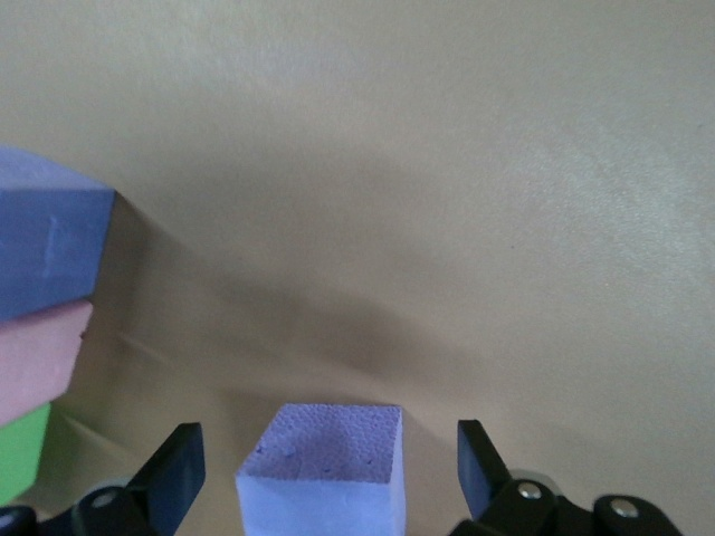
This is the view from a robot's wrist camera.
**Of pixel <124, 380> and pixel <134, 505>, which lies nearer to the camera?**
pixel <134, 505>

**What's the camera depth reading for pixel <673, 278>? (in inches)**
7.0 in

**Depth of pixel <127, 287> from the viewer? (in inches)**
8.9 in

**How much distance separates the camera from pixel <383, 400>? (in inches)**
8.3 in

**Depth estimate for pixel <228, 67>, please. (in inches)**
7.6 in

